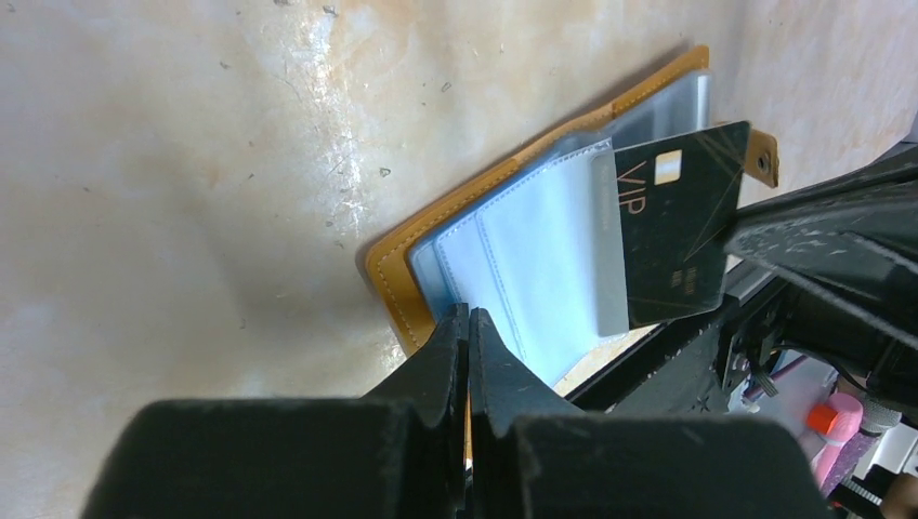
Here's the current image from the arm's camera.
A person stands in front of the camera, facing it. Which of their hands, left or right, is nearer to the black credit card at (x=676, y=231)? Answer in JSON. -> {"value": "left"}
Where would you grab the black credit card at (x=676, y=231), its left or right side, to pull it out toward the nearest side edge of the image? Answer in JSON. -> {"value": "right"}
